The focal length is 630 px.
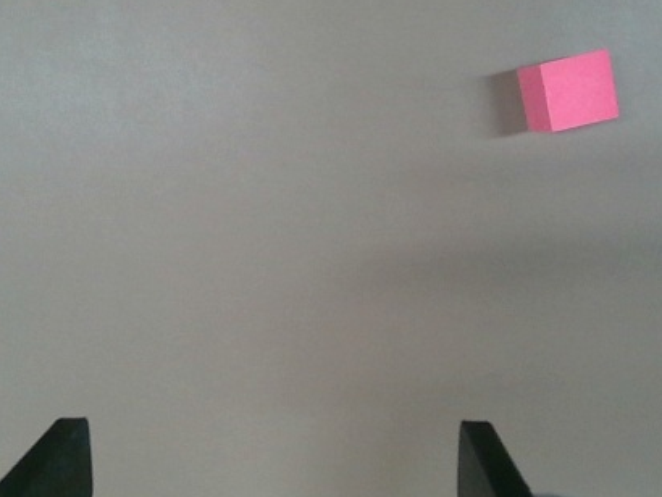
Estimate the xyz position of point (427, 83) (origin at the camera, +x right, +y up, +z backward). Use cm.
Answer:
(8.9, 15.5, -58.1)

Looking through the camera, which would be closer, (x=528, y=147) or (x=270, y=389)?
(x=528, y=147)

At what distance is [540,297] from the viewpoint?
0.630 m

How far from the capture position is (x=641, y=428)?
0.664m

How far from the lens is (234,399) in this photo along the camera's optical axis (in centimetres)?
64.3

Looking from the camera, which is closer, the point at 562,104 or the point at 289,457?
the point at 562,104

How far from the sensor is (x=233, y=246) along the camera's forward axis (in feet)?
1.996

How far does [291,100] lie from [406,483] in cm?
41.2

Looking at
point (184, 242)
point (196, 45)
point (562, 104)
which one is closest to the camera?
point (562, 104)

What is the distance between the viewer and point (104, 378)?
2.081 feet

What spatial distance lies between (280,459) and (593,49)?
0.509 meters

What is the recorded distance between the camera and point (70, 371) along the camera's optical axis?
0.632m

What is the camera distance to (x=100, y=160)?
1.923ft

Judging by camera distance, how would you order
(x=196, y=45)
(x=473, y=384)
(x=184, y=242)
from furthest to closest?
(x=473, y=384) > (x=184, y=242) > (x=196, y=45)

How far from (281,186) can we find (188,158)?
9.3 cm

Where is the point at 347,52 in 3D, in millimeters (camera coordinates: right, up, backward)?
(15, 182, -572)

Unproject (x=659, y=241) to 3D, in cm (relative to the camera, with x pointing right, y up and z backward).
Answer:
(32.2, 0.8, -62.1)

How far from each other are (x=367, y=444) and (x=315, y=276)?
0.616 ft

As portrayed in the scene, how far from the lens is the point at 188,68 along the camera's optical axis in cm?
57.0

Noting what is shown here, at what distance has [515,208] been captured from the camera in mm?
610

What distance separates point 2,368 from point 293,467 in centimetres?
31.4

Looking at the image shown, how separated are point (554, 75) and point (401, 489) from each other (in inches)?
17.37

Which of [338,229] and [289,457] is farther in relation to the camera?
[289,457]
